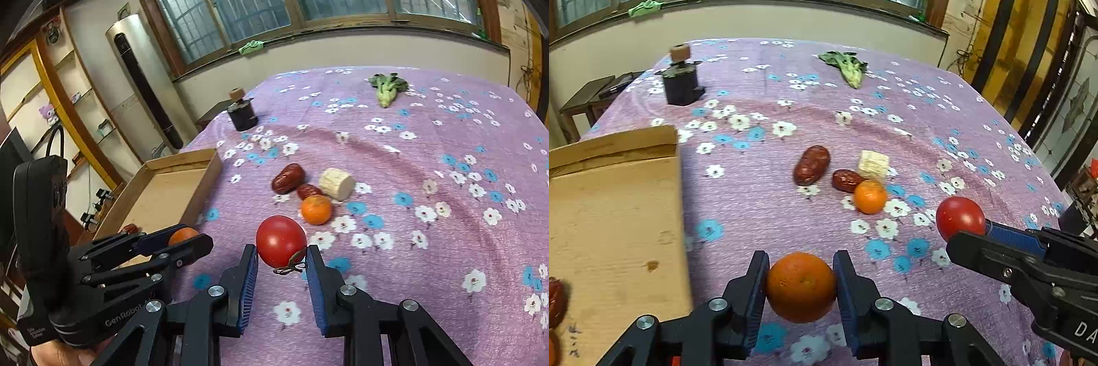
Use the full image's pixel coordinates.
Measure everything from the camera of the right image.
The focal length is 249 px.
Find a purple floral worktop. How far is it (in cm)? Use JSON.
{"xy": [740, 212], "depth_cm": 21.8}
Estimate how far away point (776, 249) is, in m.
0.197
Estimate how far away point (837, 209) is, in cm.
23.2
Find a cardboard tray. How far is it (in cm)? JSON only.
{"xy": [612, 219], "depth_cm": 18.2}
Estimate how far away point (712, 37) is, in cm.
107.6
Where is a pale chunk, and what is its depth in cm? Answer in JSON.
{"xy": [873, 165], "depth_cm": 24.0}
